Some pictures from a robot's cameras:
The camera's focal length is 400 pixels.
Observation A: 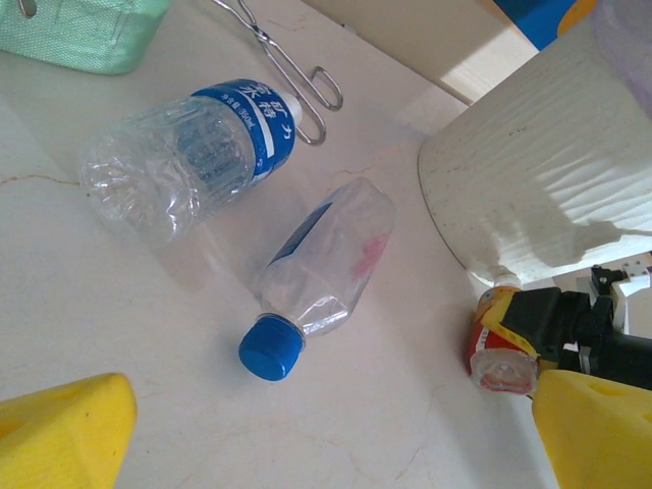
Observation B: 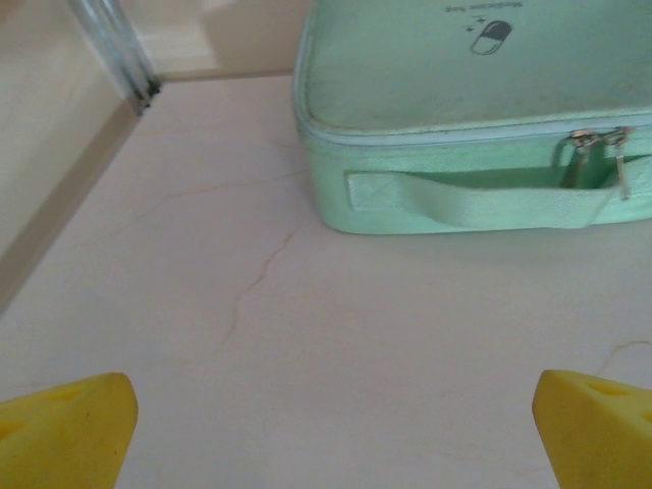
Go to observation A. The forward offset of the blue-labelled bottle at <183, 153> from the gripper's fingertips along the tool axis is 11.7 cm.
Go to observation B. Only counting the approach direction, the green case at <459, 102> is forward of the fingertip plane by 15.8 cm.
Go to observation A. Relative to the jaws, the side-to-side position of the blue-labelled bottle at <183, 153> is 6.9 cm to the left.
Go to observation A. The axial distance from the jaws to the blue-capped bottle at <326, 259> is 14.4 cm.
